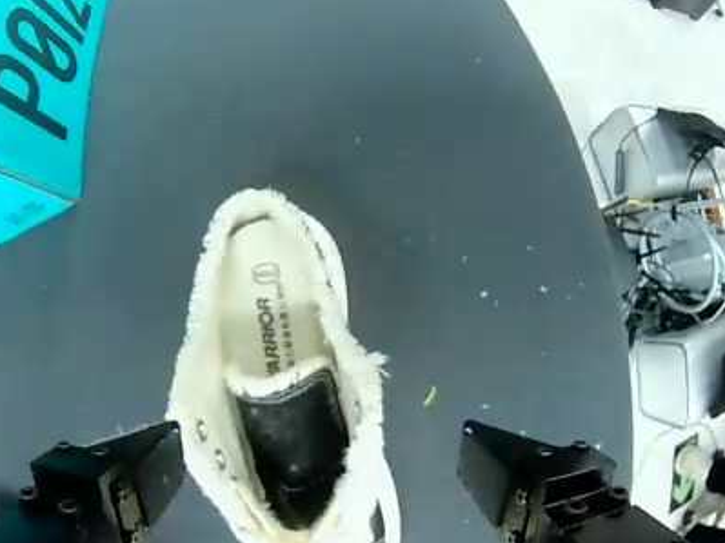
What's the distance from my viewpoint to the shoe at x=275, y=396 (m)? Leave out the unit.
0.158
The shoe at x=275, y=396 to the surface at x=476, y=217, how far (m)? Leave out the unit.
0.167
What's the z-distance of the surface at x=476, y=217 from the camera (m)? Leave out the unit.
0.242
